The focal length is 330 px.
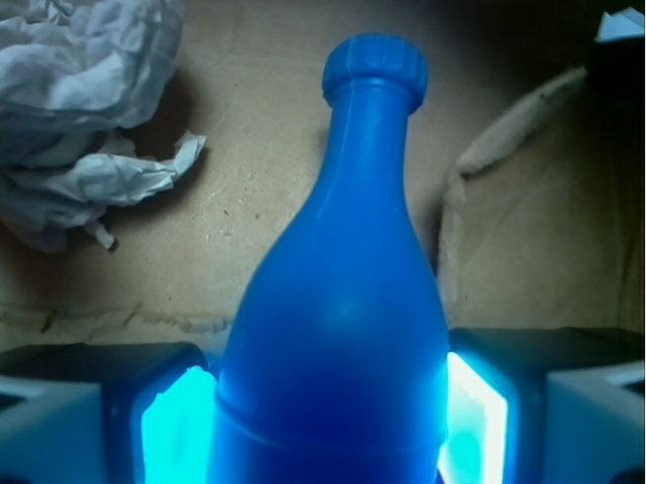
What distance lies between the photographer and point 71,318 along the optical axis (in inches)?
2.39

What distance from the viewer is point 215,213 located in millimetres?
67

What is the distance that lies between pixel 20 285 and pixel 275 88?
6.5 centimetres

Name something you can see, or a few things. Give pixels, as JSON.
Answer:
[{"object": "blue bottle", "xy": [343, 292]}]

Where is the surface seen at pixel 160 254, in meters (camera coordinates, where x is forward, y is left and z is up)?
(0.065, 0.029, -0.001)

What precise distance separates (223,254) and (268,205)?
14mm

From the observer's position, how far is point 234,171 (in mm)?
69

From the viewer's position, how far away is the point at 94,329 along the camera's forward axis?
0.061 metres

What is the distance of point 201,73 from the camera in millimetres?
70

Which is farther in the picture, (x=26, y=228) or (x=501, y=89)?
(x=501, y=89)

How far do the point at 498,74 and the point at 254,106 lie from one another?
0.193 ft

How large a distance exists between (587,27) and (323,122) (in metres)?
0.077

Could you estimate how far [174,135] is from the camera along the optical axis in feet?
0.221

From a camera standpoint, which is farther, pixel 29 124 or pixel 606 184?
pixel 606 184

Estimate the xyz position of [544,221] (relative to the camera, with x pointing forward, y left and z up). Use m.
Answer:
(0.071, -0.053, 0.006)

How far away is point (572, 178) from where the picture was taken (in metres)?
0.073

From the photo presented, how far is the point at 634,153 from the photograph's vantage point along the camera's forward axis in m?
0.073
